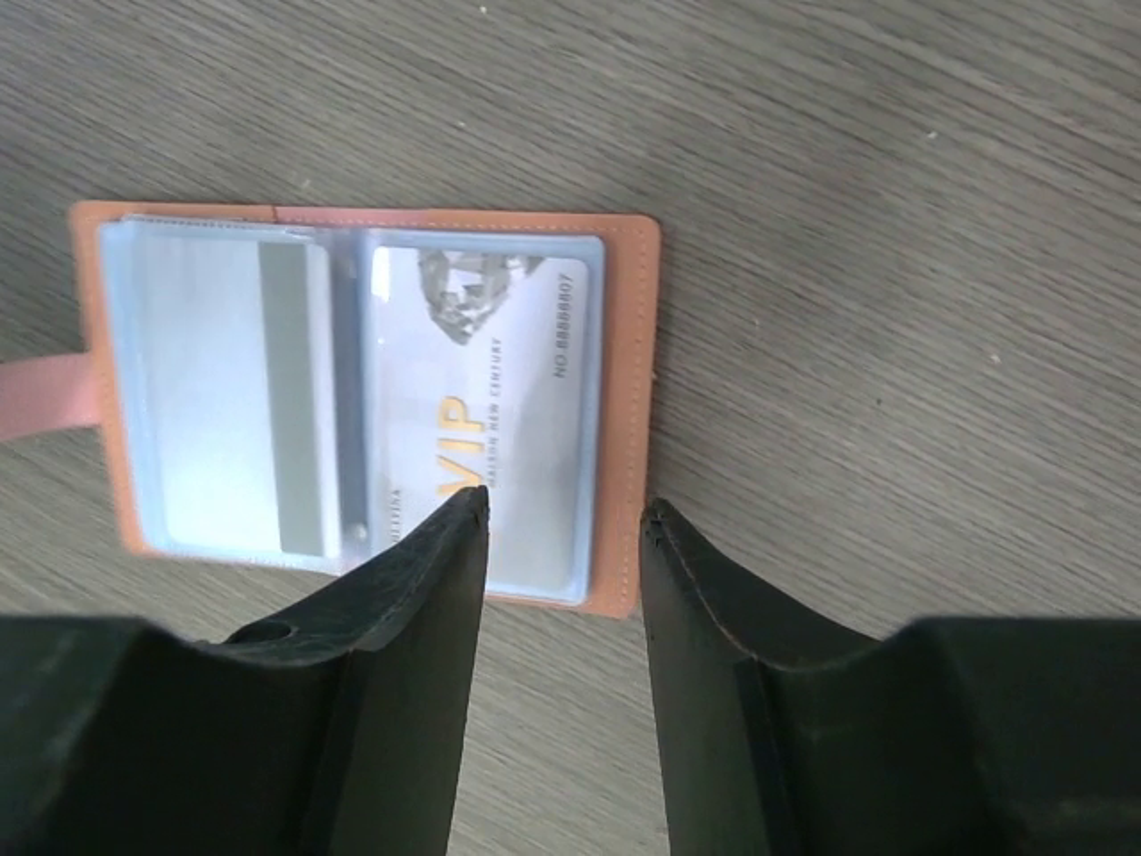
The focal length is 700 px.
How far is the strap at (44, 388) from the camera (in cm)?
21.5
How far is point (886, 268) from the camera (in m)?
0.160
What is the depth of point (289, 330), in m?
0.180
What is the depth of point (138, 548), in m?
0.219
